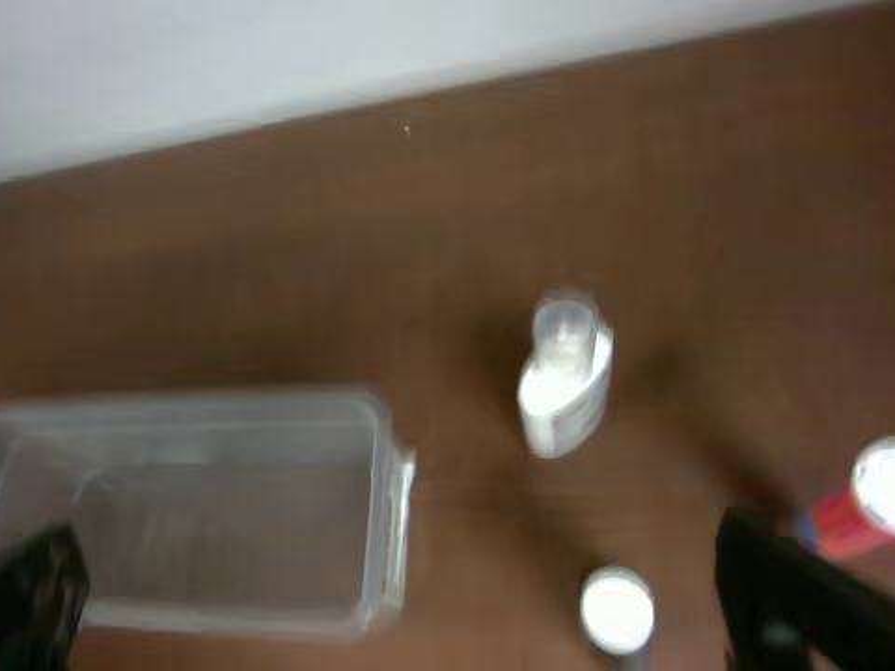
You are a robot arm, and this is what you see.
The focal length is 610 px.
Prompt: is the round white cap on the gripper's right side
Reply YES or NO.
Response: YES

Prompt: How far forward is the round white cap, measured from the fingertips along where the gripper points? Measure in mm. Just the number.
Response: 113

